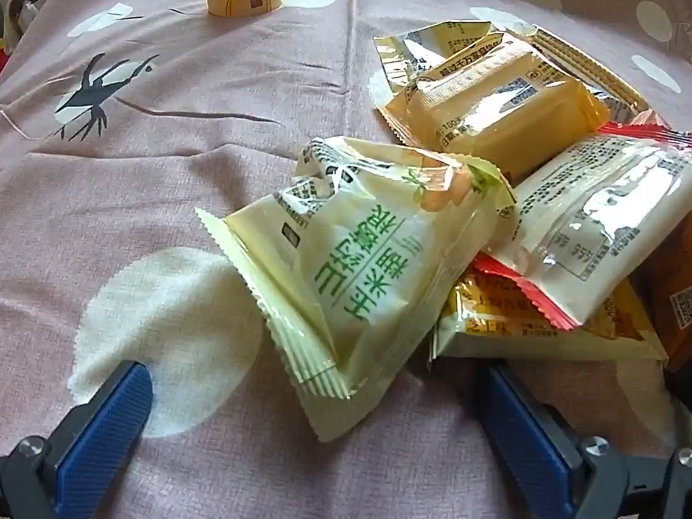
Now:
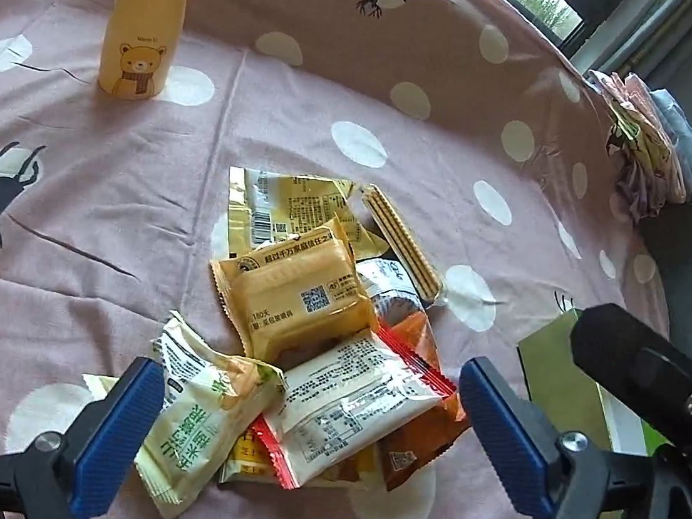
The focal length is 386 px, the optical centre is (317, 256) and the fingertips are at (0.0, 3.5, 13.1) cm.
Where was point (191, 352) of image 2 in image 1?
[361, 157]
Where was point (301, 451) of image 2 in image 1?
[566, 272]
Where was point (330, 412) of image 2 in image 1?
[593, 201]
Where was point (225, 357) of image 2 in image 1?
[417, 152]
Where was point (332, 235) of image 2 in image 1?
[511, 38]
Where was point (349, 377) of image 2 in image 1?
[597, 164]
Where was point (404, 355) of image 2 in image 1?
[652, 136]
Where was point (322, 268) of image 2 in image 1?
[513, 62]
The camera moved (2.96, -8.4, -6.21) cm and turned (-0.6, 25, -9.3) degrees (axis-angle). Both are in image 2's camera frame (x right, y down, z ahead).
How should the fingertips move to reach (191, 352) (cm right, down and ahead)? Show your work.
Match in image 1: (361, 157)
Lens distortion: small
Corrected for the turn = (361, 157) rotated by (0.6, -25, 9.3) degrees = (206, 143)
Shift in y = 143 - 352 = -209 px
Pixels from centre = 143 - 256 = -113 px
Depth = (focal length × move down - pixels from centre × move ahead) / shift = (386 × (-8.4) - (-113) × (-6.21)) / (-209) = (-3242.4 - 701.73) / (-209) = -3944.13 / (-209) = 18.9 cm
Right of the camera ≈ -6.6 cm
Down from the camera ≈ 5.0 cm
Offset = (right, down, depth) - fingertips = (-6.6, 5.0, 18.9) - (0.0, 3.5, 13.1) = (-6.6, 1.5, 5.8) cm
Is that point where the fingertips would close? no
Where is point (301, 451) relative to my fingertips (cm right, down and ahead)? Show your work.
Match in image 1: (566, 272)
Lens distortion: too large to triangulate
Estimated depth ≈ 16.8 cm
Right of the camera ≈ -0.8 cm
Down from the camera ≈ 9.4 cm
Offset = (right, down, depth) - fingertips = (-0.8, 9.4, 16.8) - (0.0, 3.5, 13.1) = (-0.8, 5.9, 3.7) cm
Is that point where the fingertips would close? no
